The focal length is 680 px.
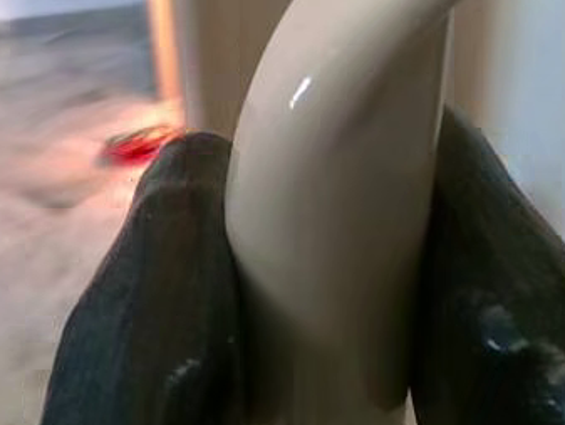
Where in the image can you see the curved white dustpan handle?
(376, 62)

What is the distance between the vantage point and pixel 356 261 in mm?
65

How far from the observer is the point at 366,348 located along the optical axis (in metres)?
0.072

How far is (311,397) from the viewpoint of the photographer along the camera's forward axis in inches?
2.87

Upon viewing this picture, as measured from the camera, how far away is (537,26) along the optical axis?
2.780 feet

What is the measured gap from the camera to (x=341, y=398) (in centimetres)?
7.5

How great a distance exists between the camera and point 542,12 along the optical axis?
836mm

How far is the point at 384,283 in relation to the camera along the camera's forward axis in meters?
0.068

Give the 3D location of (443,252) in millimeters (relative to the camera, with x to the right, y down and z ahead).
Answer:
(15, 4, 67)

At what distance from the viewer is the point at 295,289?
0.065m

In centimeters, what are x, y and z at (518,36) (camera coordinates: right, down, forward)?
(30.8, -23.1, 89.2)
